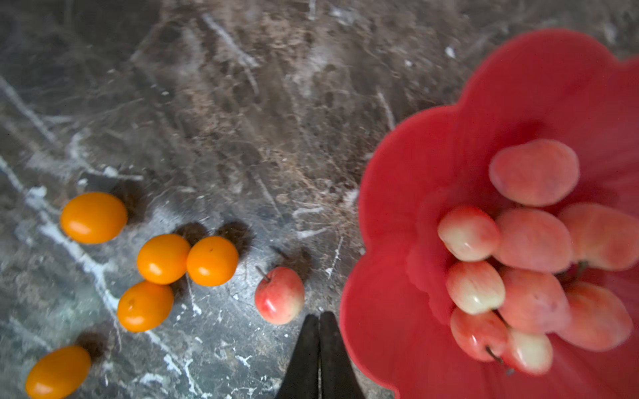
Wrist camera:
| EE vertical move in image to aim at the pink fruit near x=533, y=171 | up |
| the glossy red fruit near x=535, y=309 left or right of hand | right |
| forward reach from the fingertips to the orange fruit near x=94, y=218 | 6.3 centimetres |
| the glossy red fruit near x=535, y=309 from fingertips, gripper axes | right: 14.1 centimetres, down: 3.8 centimetres and forward: 3.9 centimetres |
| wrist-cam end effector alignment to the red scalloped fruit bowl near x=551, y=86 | right: 13.5 centimetres and up: 8.4 centimetres |
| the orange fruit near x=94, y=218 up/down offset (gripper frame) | up: 1.1 centimetres |
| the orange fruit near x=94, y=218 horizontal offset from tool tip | left: 14.9 centimetres |
